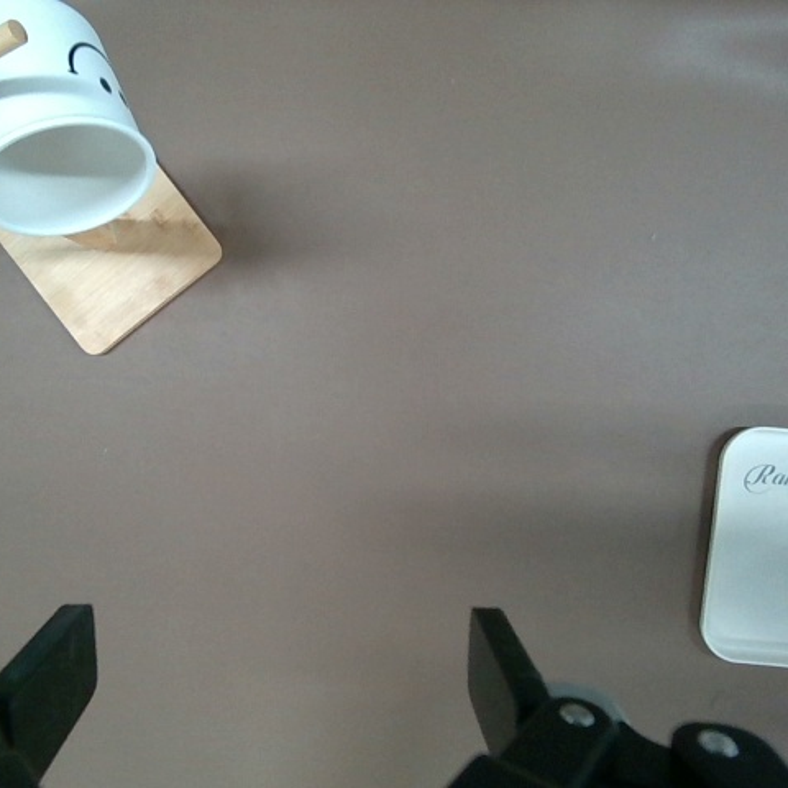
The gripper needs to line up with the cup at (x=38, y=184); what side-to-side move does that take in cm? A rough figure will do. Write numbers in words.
left fourteen centimetres

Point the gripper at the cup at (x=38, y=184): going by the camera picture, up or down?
up

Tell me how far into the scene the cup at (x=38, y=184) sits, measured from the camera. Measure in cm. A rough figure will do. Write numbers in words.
thirty-three centimetres

